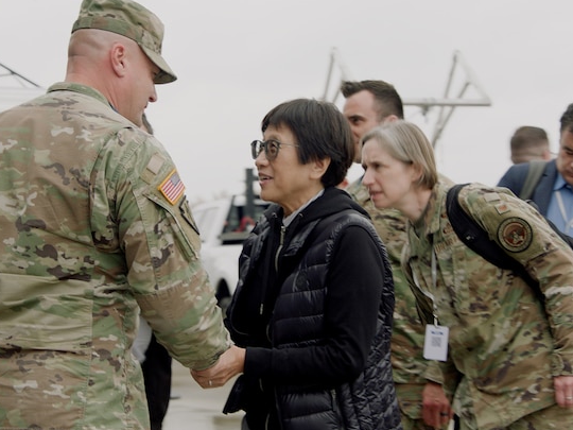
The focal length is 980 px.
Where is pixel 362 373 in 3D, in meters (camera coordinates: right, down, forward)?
(0.23, 0.48, 2.96)

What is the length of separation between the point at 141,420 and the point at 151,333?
1.47 metres

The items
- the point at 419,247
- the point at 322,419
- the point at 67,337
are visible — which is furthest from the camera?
the point at 419,247

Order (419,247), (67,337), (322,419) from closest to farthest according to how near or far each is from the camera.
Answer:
(67,337) < (322,419) < (419,247)

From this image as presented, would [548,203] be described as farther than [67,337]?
Yes

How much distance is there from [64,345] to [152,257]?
1.01 ft

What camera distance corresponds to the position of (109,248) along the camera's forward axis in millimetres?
2489

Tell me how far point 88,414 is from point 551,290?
5.24 feet

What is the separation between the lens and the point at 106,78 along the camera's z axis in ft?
8.79

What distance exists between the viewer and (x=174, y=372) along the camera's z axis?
12.4m

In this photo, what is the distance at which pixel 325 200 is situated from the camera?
3.10 m

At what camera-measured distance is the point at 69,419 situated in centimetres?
239

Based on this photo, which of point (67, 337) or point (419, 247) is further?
point (419, 247)

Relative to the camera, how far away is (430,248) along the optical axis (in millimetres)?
3561

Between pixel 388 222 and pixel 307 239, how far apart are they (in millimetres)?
1229

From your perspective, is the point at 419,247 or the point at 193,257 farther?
the point at 419,247

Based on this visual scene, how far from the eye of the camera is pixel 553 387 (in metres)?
3.26

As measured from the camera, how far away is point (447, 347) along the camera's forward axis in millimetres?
3478

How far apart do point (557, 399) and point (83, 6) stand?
1.94 meters

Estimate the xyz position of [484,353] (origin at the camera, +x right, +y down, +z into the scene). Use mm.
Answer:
(672, 469, 3370)

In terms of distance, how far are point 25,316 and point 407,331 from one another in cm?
199

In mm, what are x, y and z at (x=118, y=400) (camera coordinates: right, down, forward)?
(-428, 472, 2474)

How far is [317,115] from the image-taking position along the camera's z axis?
3150 mm
